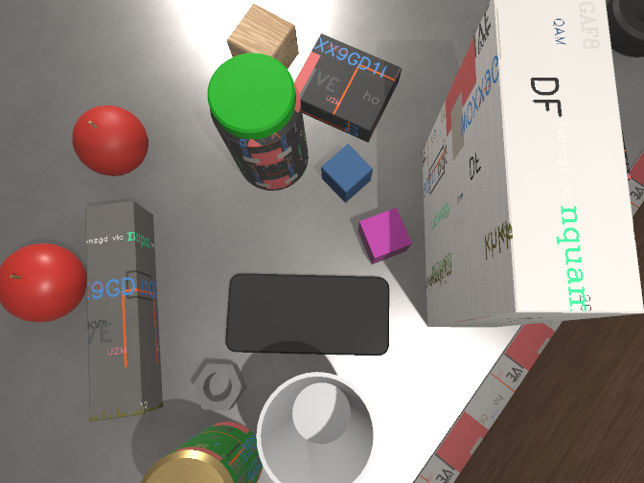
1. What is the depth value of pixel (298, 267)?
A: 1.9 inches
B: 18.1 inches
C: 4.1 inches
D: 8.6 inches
B: 18.1 inches
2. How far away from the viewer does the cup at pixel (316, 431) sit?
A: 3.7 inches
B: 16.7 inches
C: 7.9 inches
B: 16.7 inches
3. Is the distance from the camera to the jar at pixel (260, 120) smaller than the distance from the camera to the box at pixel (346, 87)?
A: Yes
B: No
A: Yes
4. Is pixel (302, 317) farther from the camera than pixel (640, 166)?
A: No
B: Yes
A: No
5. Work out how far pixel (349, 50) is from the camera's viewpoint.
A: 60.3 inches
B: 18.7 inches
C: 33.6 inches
B: 18.7 inches
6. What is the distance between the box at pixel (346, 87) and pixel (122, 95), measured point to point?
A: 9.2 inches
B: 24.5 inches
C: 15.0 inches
A: 9.2 inches
